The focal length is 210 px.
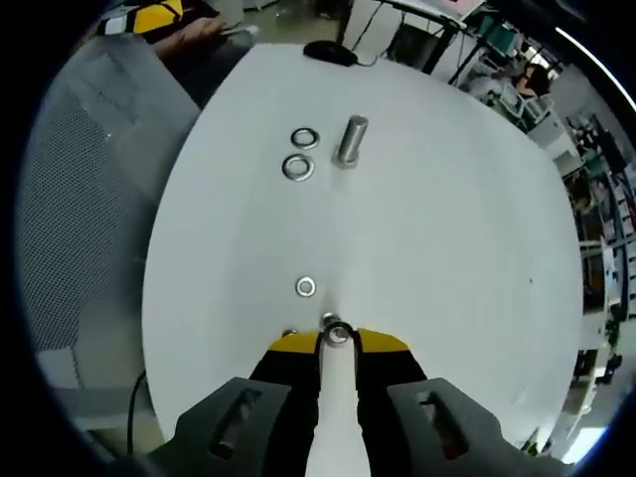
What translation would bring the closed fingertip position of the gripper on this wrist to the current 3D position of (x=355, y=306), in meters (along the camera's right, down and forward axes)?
(0.012, 0.012, 0.071)

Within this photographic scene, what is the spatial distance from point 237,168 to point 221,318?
0.540 feet

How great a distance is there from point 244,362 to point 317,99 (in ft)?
1.146

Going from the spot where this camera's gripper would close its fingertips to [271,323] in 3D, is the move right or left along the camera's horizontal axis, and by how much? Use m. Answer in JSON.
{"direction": "left", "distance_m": 0.068}

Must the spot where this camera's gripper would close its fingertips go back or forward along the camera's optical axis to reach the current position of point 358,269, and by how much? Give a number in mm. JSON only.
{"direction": "forward", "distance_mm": 81}

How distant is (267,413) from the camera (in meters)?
0.041

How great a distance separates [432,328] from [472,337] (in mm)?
77

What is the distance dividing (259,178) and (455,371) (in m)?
0.336

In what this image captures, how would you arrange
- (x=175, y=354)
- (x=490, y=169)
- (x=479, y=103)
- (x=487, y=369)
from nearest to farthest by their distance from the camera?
(x=175, y=354)
(x=487, y=369)
(x=490, y=169)
(x=479, y=103)

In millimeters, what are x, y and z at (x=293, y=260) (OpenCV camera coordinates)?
(-37, 22, 201)

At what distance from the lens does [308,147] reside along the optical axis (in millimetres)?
238

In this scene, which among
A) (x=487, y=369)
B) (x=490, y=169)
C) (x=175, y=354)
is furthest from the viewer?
(x=490, y=169)

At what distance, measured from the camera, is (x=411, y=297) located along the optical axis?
8.27 inches

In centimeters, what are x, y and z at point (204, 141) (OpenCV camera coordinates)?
(-16.9, -12.8, 22.1)

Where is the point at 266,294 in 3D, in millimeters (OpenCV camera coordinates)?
(-61, 54, 188)

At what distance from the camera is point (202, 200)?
20.1 cm

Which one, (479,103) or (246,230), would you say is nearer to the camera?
(246,230)

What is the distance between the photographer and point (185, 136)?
0.226 m

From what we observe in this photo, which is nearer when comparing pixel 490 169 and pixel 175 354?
pixel 175 354

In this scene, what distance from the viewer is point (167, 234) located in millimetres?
184

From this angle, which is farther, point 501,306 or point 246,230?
point 501,306

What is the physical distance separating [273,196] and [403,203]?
0.150 m

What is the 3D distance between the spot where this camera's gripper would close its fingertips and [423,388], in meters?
0.080

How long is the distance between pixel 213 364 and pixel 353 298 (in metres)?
0.160

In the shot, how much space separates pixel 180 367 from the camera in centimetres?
14.8

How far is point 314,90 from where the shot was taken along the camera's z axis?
27.4 centimetres

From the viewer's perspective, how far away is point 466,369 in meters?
0.197
